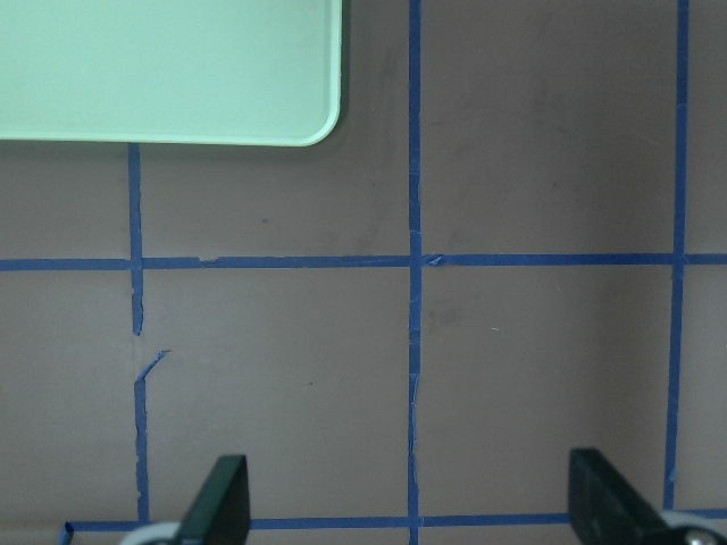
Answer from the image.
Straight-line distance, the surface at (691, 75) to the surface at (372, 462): 44.3 centimeters.
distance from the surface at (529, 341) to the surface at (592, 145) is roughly 18.0 centimeters
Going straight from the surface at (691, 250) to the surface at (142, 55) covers 50.8 centimeters.
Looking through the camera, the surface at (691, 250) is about 47.0 centimeters away.
